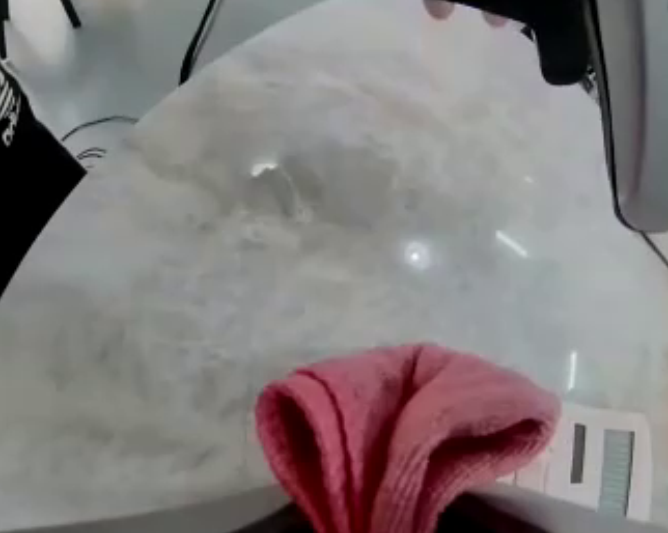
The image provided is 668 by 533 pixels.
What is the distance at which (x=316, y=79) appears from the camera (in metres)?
0.182

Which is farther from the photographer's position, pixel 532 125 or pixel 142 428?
pixel 532 125

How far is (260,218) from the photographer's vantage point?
0.450 feet

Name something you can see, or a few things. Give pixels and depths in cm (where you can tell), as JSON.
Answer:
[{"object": "cloth", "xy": [401, 430]}, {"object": "display", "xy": [606, 457], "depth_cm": 10.1}]

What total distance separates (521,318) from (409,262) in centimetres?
7.8

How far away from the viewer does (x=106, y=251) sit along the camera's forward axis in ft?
0.377

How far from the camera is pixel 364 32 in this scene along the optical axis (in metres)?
0.220

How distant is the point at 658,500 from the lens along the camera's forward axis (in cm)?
14.0

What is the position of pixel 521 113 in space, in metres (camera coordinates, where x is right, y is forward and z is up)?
(0.167, 0.250, 0.150)

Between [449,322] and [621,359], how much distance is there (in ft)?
0.591

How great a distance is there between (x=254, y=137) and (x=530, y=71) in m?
0.346

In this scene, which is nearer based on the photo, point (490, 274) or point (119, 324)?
point (119, 324)

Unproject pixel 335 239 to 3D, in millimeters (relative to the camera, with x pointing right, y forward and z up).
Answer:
(0, 143, 12)

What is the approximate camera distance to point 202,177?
5.41 inches

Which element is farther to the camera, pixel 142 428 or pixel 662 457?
pixel 662 457

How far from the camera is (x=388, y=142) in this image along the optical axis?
177 mm

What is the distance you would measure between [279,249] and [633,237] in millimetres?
373

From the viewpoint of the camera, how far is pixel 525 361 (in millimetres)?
148
